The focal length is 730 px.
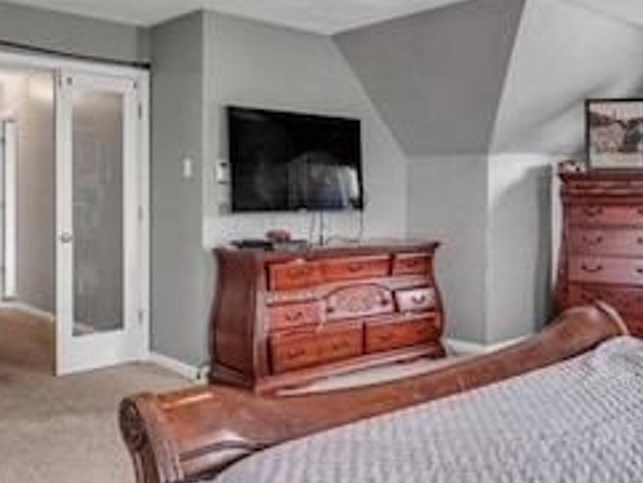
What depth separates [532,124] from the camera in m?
5.55

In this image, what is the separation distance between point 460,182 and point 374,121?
833mm

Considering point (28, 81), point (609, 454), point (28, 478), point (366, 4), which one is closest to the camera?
point (609, 454)

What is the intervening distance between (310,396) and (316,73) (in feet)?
12.9

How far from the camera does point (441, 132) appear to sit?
5.62 metres

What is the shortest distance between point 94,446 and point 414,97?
3288 mm

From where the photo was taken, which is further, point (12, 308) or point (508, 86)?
point (12, 308)

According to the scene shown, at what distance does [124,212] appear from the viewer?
17.0 ft

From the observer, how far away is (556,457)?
5.02 feet

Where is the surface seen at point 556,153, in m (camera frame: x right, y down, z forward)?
(1.94, -0.76, 6.09)

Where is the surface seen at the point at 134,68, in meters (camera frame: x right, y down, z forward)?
(-1.33, -1.25, 5.06)

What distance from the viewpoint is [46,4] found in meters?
4.48

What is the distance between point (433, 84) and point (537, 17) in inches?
39.7

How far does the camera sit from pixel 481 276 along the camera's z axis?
5638mm

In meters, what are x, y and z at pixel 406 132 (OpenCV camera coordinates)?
(0.69, -0.91, 5.89)

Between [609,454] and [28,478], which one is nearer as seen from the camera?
[609,454]

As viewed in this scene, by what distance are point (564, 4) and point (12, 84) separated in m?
4.94

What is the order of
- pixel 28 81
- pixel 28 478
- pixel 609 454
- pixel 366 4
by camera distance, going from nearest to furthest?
pixel 609 454, pixel 28 478, pixel 366 4, pixel 28 81

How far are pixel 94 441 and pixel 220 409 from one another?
7.69 ft

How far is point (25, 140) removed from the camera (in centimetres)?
653

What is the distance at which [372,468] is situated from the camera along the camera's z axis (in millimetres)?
1460

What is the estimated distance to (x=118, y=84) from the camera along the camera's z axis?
5.05 metres
